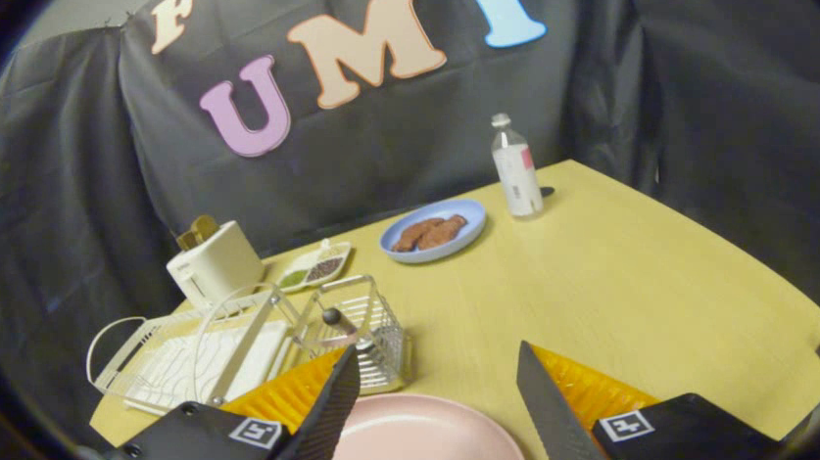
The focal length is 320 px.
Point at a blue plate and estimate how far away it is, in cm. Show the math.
Location: (461, 207)
Edges: (382, 249), (485, 214)
Apparent size = sqrt((485 - 382)^2 + (249 - 214)^2) = 109 px
Actual size: about 21.0 cm
Depth = focal length * actual size / apparent size = 320 * 21.0 / 109 = 61.7 cm
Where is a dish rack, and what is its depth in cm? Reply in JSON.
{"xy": [383, 331], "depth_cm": 30.3}
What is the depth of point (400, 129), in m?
0.825
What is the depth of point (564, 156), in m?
0.822
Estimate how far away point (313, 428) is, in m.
0.078
